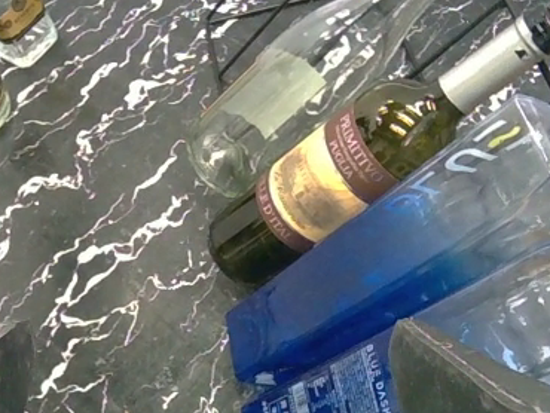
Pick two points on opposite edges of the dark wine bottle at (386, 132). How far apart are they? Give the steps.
True size ≈ 28.6 cm
Edges: (217, 263), (547, 9)
Apparent size = √((547 - 217)² + (263 - 9)²) = 416 px
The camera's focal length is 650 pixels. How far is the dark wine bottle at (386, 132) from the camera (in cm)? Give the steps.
Distance from the camera = focal length · true size / apparent size = 650 · 28.6 / 416 = 44.7 cm
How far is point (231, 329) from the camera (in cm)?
49.8
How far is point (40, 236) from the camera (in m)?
0.617
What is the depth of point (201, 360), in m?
0.535
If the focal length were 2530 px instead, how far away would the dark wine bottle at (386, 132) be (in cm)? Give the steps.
Distance from the camera = focal length · true size / apparent size = 2530 · 28.6 / 416 = 173.9 cm
